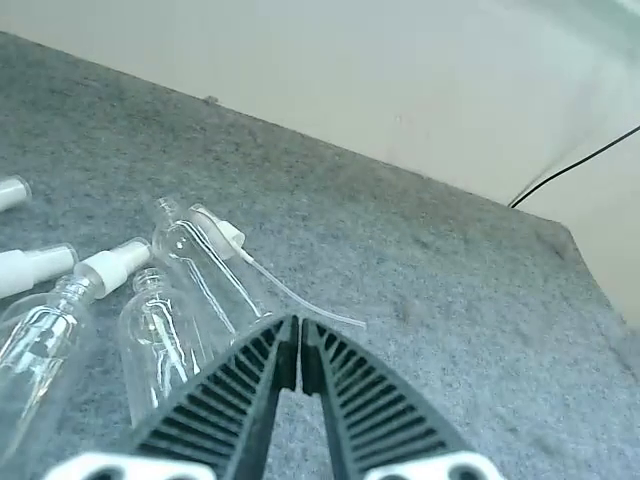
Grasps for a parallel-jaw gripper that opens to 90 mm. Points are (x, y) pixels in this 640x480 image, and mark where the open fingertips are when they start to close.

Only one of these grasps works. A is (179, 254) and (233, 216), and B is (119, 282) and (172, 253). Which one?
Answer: A

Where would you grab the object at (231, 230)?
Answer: [[201, 273], [226, 204]]

